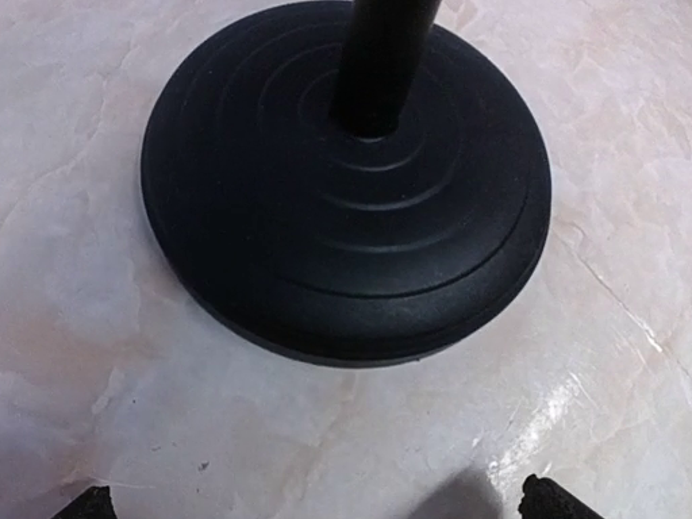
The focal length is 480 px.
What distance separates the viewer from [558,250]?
13.1 centimetres

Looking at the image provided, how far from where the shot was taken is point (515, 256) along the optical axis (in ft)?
0.37

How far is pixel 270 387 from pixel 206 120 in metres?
0.07

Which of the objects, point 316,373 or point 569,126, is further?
point 569,126

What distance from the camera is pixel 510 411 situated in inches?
4.43

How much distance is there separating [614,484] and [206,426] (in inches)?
4.34

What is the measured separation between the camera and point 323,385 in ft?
0.36

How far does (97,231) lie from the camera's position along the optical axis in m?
0.12

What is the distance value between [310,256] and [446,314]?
0.03 meters

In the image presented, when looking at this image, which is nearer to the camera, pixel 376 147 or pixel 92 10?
pixel 376 147

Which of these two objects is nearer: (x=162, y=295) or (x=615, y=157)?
(x=162, y=295)

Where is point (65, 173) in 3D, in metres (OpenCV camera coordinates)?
(-0.080, -0.026, 0.120)

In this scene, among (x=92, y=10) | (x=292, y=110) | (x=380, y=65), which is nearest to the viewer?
(x=380, y=65)

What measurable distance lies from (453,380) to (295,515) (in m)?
0.05

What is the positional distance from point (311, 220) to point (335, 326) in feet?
0.08

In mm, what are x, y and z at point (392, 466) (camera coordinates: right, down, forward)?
(11, 48, 104)

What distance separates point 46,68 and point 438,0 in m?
0.13

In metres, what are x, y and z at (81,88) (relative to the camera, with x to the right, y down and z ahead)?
(-0.084, -0.056, 0.131)

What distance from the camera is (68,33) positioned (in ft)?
0.46

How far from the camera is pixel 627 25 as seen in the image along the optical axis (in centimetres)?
18.6

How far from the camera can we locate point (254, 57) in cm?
11.7

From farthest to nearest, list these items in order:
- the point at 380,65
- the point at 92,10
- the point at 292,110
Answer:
the point at 92,10 → the point at 292,110 → the point at 380,65

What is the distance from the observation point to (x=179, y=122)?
0.365ft
